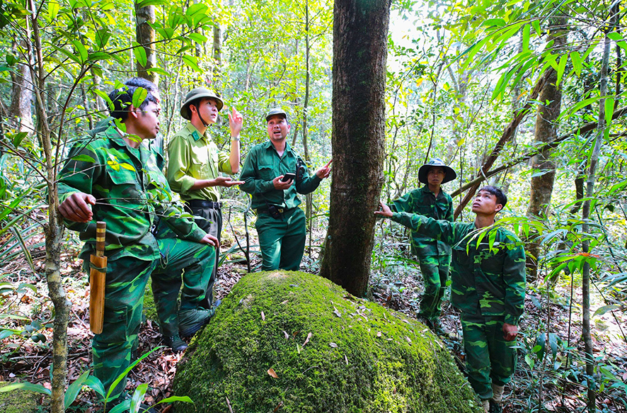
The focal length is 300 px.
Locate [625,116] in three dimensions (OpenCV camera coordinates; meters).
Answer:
(2.36, -0.68, 2.24)

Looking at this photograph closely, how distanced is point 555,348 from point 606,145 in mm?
2261

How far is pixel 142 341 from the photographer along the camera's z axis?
120 inches

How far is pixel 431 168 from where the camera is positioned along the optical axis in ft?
14.3

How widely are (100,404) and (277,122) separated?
3224 millimetres

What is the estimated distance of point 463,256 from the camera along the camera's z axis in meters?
3.26

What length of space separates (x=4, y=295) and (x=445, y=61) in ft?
22.3

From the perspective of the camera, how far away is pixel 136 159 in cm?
224

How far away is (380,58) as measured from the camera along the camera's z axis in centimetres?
266

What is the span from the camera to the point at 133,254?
2107mm

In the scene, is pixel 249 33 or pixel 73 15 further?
pixel 249 33

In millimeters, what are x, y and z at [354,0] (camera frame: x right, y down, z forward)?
(362, -1800, 2580)

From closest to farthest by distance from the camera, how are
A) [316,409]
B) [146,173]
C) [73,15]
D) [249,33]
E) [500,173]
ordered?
[73,15], [316,409], [146,173], [500,173], [249,33]

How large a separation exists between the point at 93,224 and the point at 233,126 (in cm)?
206

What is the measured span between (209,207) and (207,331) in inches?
56.7

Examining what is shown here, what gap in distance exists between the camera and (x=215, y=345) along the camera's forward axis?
78.7 inches

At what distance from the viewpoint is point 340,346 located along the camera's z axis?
185 centimetres

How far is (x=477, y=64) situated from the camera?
5.22ft

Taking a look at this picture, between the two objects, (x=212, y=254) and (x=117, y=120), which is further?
(x=212, y=254)

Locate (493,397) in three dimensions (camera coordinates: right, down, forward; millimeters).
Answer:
(1853, 1958, 3037)

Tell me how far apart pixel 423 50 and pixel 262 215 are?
400 cm

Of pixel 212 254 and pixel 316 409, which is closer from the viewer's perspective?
pixel 316 409

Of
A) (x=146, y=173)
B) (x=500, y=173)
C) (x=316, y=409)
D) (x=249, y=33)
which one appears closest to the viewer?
(x=316, y=409)
